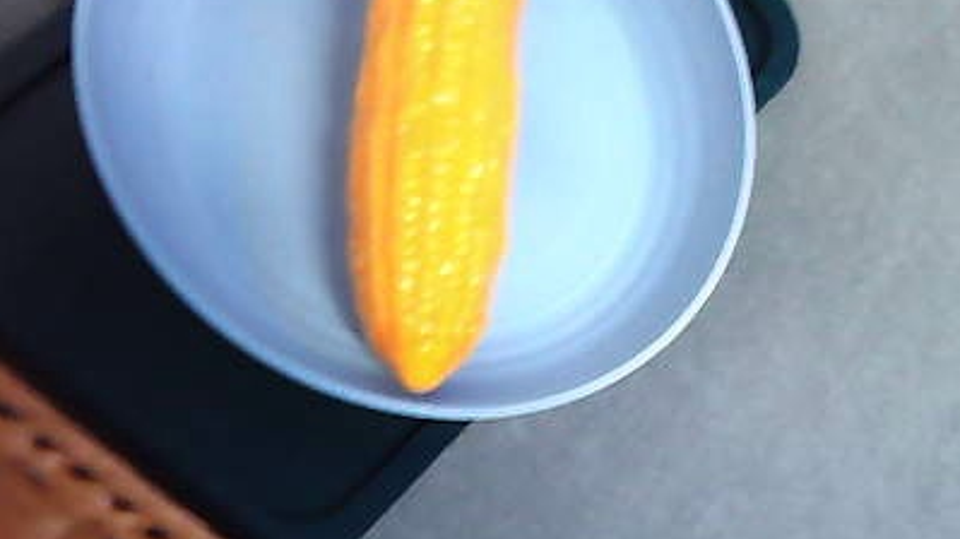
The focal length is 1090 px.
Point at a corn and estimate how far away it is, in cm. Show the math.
Location: (431, 140)
Endpoints: (350, 142), (513, 157)
Span in pixels = √((513 − 350)² + (157 − 142)²) = 164 px
Physical span ≈ 4.6 cm
Depth = focal length × physical span / span in pixels = 1090 × 4.6 / 164 = 30.6 cm
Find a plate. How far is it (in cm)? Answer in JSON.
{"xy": [638, 140], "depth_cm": 37.4}
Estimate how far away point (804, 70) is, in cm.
41.2
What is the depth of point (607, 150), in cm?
37.1
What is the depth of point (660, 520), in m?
0.370
